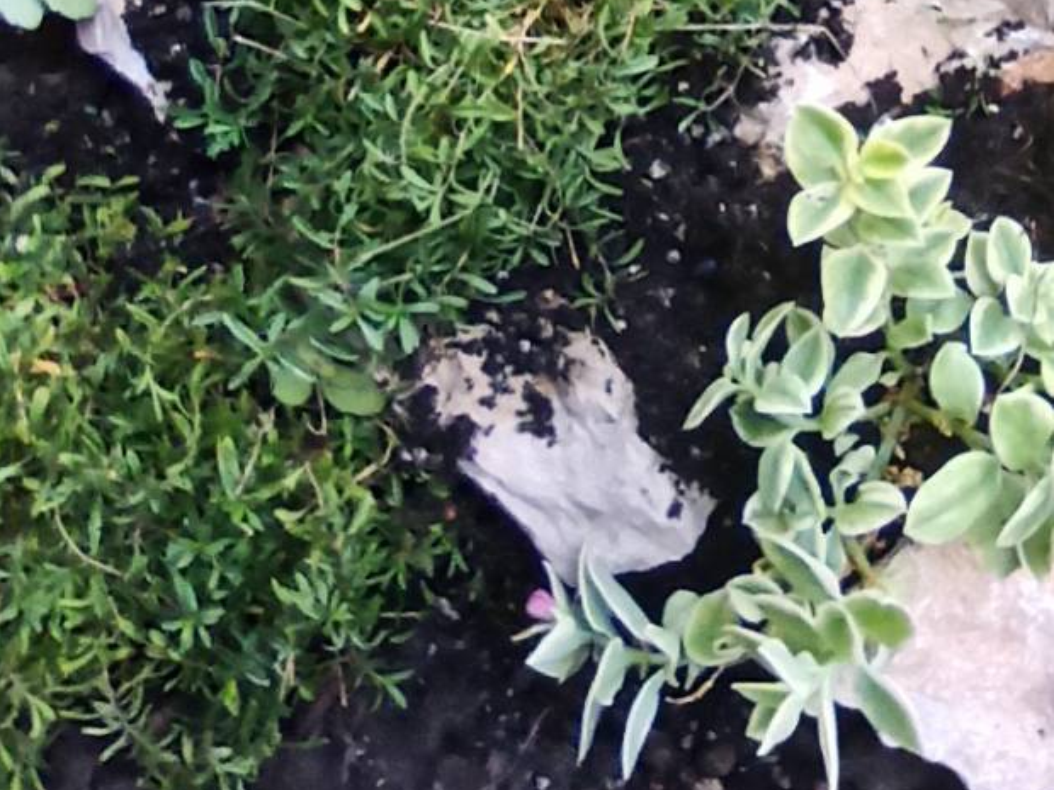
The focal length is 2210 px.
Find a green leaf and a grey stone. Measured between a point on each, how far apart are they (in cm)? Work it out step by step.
Green leaf: pixel (602, 692), depth ≈ 78.8 cm
Grey stone: pixel (565, 452), depth ≈ 81.9 cm
Offset in the image plane ≈ 8.4 cm
Depth offset = 81.9 − 78.8 = 3.1 cm
Distance = √(offset in the image plane² + depth offset²) = √(8.4² + 3.1²) = 9.0 cm
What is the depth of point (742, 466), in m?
0.825
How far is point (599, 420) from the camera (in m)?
0.818
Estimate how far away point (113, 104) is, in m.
0.902
